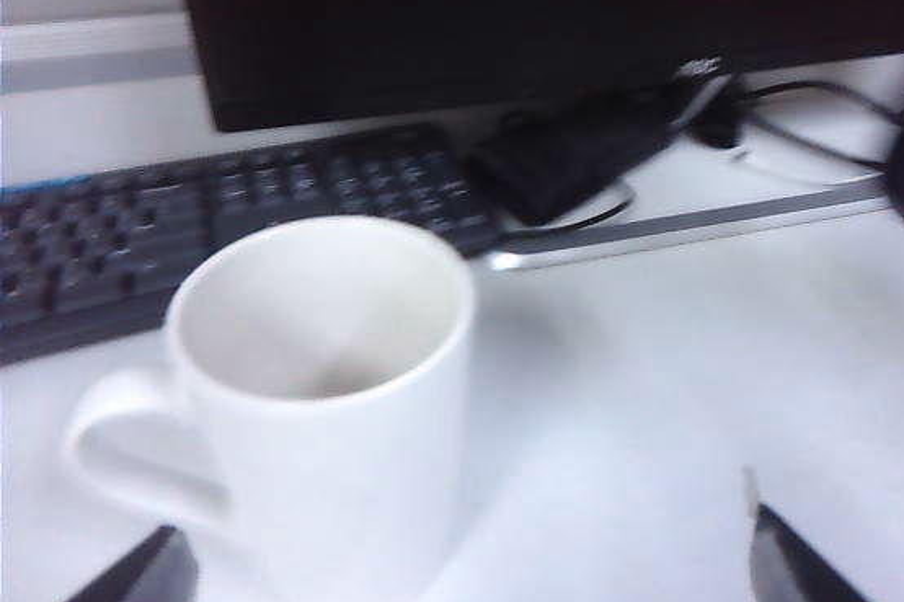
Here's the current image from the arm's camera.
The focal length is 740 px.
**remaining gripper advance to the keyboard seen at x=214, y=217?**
About 11.6 inches.

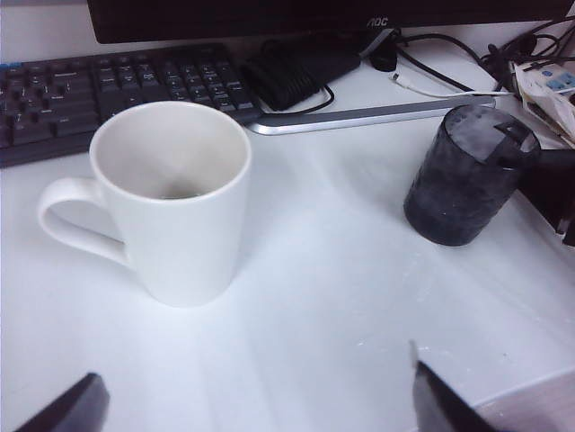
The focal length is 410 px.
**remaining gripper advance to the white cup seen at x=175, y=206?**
About 4.5 inches.

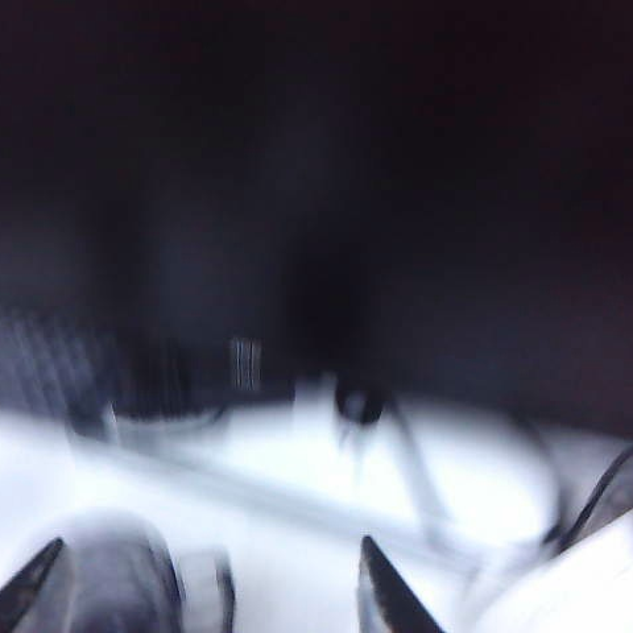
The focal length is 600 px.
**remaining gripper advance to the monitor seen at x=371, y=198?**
About 9.5 inches.

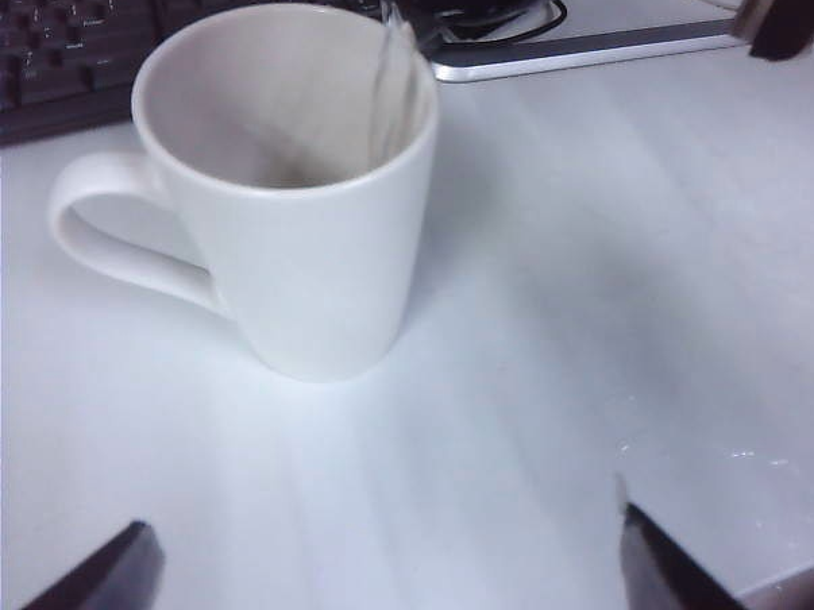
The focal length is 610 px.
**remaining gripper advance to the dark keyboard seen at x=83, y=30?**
About 11.4 inches.

